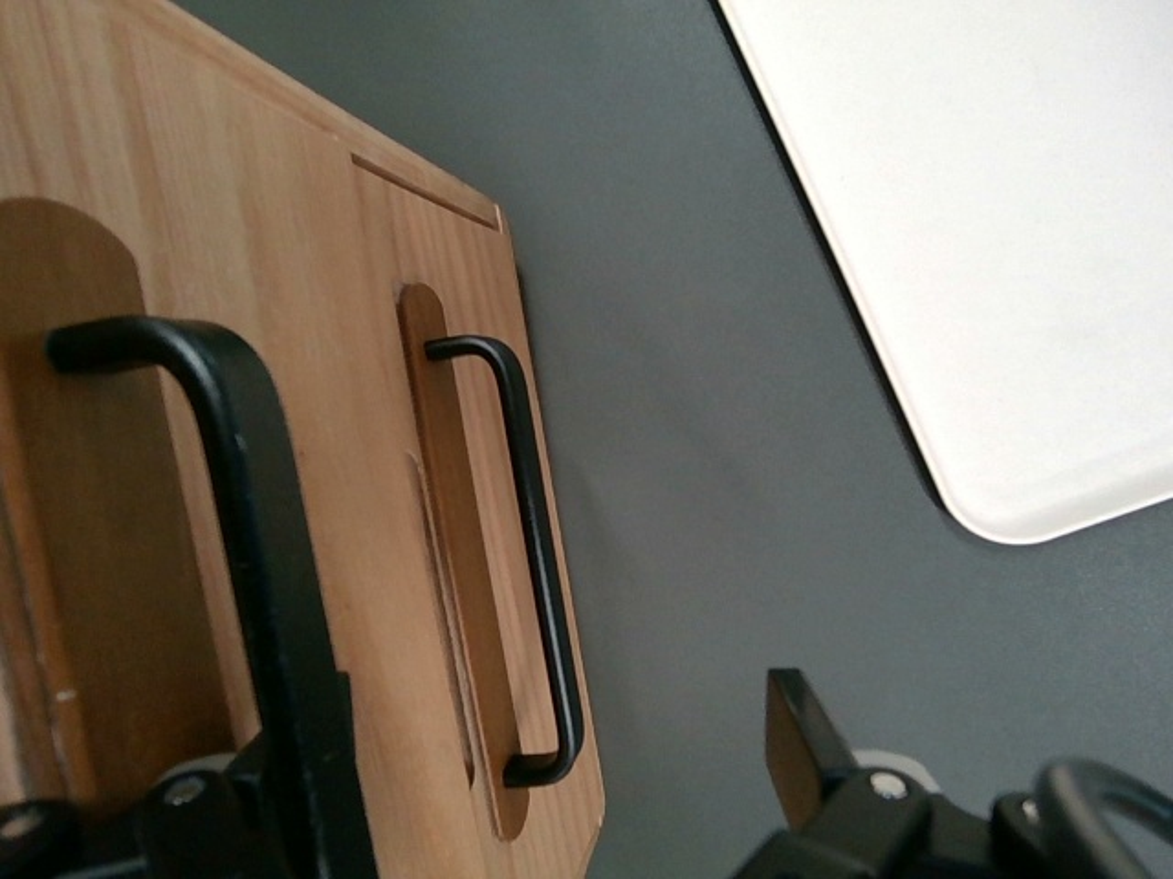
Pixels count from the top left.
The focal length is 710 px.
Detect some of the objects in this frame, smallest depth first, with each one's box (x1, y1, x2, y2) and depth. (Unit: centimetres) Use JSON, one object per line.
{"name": "wooden cabinet", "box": [0, 0, 603, 879], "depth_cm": 14.5}
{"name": "white tray", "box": [722, 0, 1173, 544], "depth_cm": 31.9}

